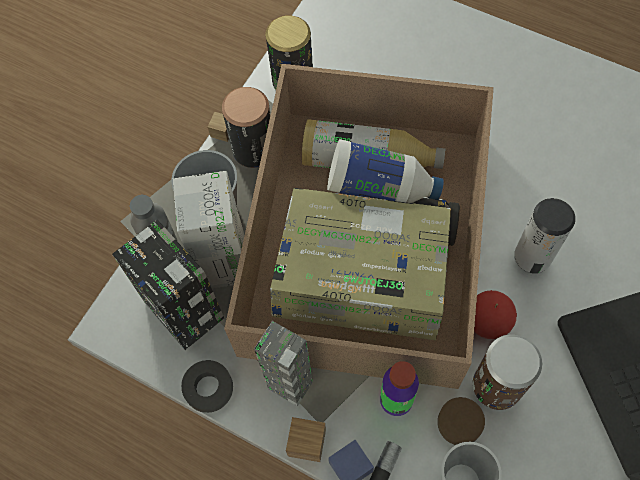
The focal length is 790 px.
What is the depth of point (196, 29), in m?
2.08
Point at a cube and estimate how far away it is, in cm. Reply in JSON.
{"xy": [351, 462], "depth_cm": 97.7}
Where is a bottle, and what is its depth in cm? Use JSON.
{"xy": [399, 389], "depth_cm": 94.1}
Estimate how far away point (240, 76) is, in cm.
201.4
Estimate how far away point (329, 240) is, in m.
1.00
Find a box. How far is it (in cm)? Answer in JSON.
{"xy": [170, 283], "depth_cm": 94.0}
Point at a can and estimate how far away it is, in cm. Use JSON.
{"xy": [246, 124], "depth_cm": 109.1}
